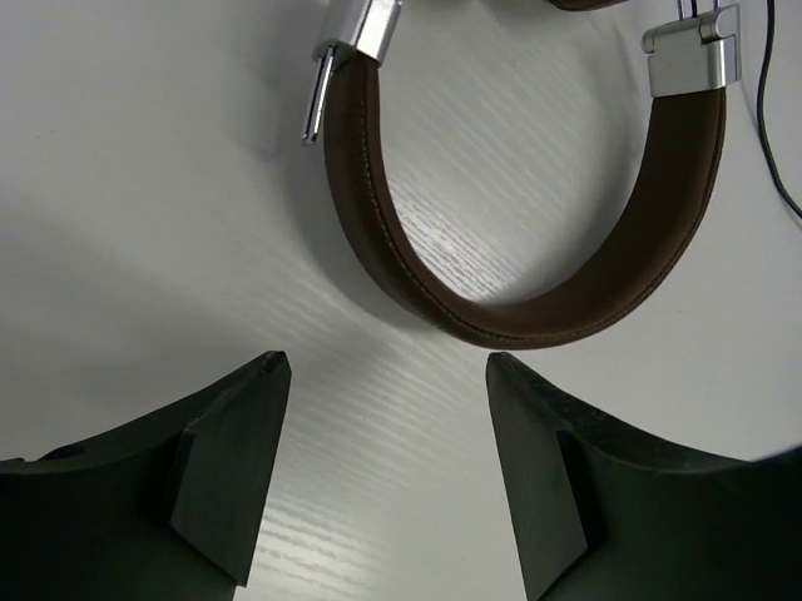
Operator: side-to-side offset of the shiny metal slider at (694, 50) from fingertips
A) 0.109 meters to the right B) 0.109 meters to the left
Robot: A
Operator: Distance, please: fingertips to the brown headband.
A) 0.118 meters B) 0.075 meters
Robot: A
